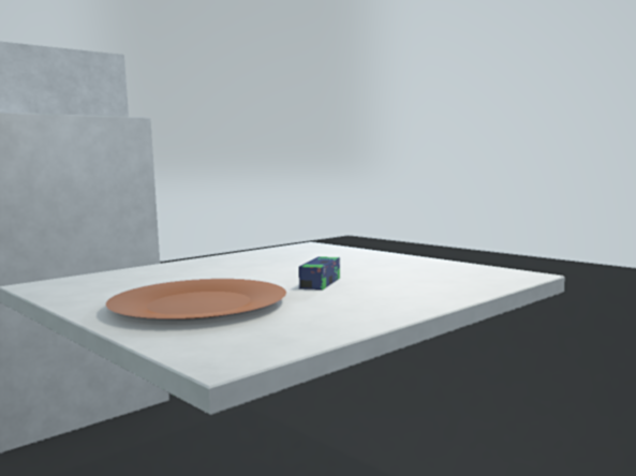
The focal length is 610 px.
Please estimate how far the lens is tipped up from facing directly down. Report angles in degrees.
82 degrees
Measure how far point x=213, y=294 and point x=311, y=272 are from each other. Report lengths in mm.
161 millimetres
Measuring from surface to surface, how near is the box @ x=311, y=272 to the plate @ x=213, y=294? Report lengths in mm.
42 millimetres
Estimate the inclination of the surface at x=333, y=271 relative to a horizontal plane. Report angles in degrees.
90 degrees
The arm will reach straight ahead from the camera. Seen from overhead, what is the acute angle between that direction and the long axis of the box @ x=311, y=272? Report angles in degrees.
19 degrees
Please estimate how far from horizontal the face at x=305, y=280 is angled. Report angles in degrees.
90 degrees
